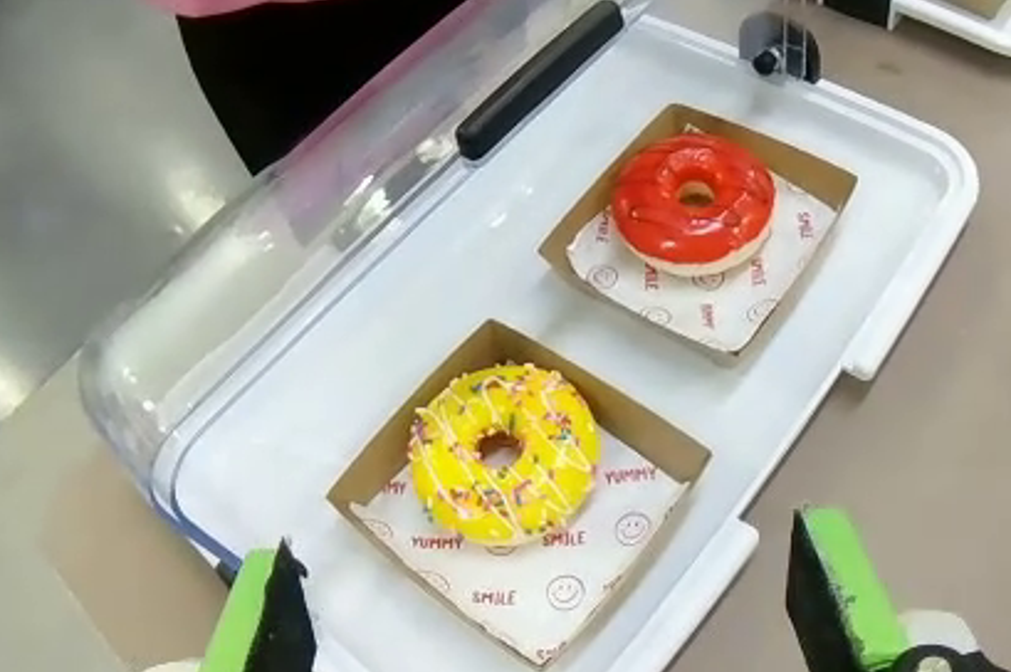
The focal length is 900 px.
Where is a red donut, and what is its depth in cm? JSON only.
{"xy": [695, 198], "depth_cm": 52.4}
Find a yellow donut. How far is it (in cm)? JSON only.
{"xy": [525, 408], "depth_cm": 43.2}
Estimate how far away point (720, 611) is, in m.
0.39
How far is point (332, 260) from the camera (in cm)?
31.8
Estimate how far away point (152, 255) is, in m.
1.89
